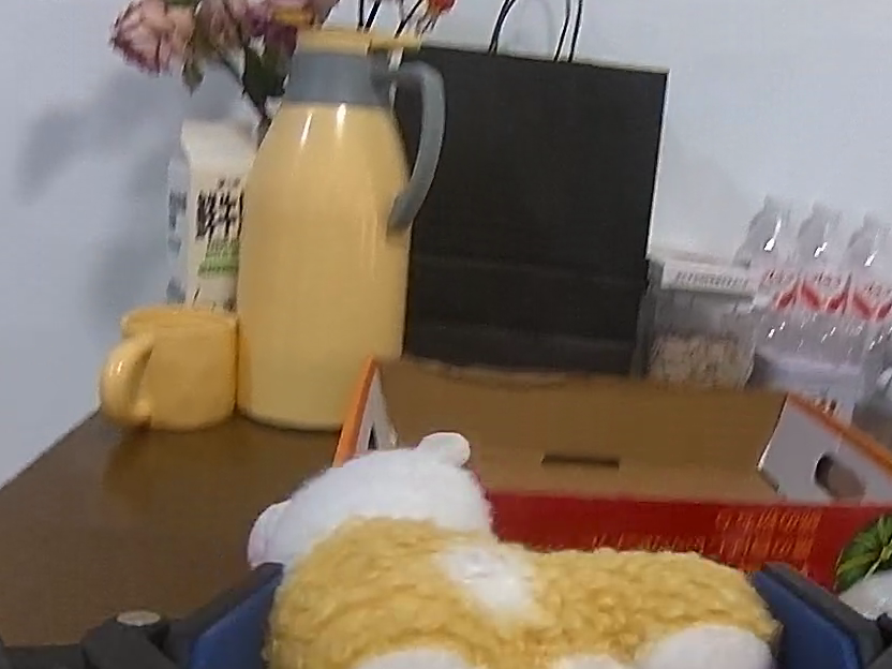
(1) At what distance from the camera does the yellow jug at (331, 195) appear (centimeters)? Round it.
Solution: 58cm.
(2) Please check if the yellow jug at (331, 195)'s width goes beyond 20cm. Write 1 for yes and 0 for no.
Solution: 0
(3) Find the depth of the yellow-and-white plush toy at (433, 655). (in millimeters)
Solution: 108mm.
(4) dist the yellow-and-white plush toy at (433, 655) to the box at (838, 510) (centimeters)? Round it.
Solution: 33cm.
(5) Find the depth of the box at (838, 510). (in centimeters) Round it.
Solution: 39cm.
